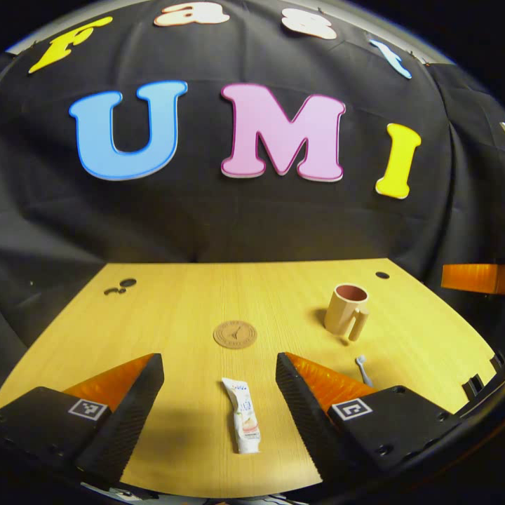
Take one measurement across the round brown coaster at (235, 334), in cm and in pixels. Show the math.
True size ≈ 9.3 cm
Opposite edges: (212, 334), (257, 334)
Size in pixels = 257 − 212 = 45 px
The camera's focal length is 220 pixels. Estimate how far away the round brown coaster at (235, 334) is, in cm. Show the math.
Distance from the camera = focal length × true size ÷ size in pixels = 220 × 9.3 ÷ 45 = 45.5 cm
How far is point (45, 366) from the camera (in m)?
0.293
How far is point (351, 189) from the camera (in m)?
0.571
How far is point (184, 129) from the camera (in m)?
0.481
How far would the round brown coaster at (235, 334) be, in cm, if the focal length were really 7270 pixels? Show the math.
Distance from the camera = focal length × true size ÷ size in pixels = 7270 × 9.3 ÷ 45 = 1502.5 cm
